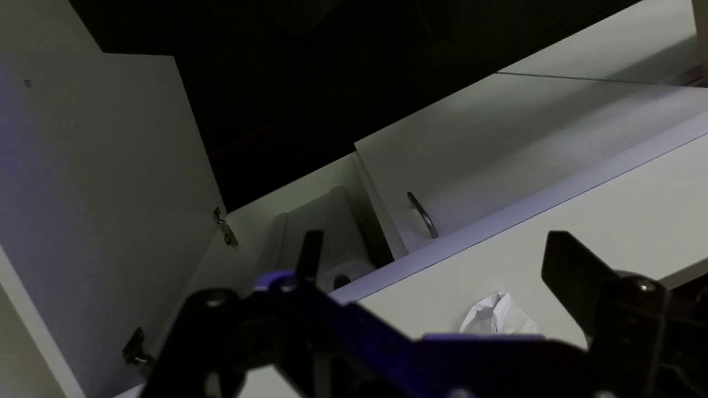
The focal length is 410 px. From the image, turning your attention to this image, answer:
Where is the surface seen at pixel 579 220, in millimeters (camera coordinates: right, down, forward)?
(215, 19, 391)

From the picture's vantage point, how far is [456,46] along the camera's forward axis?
3.935 ft

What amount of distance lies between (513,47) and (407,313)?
1.067 m

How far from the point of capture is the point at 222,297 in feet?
0.354

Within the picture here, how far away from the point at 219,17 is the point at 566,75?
0.904 meters

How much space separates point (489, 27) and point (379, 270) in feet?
3.379

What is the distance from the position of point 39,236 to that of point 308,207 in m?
0.644

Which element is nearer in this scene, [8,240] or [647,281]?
[647,281]

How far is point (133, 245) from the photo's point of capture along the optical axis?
0.678m

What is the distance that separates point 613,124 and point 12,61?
0.763 meters

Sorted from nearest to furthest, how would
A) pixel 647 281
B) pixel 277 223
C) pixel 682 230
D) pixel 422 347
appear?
pixel 422 347 → pixel 647 281 → pixel 682 230 → pixel 277 223

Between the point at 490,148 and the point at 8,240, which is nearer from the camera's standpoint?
the point at 8,240

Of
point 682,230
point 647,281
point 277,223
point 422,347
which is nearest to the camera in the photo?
point 422,347

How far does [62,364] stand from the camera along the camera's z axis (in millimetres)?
468

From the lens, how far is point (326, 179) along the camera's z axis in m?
1.113

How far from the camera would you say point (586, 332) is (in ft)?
0.431

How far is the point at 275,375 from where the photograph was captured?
436 millimetres

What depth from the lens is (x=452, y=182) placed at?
0.593 metres

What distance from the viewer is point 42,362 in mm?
493

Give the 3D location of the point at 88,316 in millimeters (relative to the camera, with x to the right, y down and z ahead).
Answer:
(-344, 149, 522)

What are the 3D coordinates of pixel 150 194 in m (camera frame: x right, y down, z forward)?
(-0.402, -0.012, 0.793)

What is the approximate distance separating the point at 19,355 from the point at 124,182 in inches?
12.19

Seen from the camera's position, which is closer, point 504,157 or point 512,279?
point 512,279
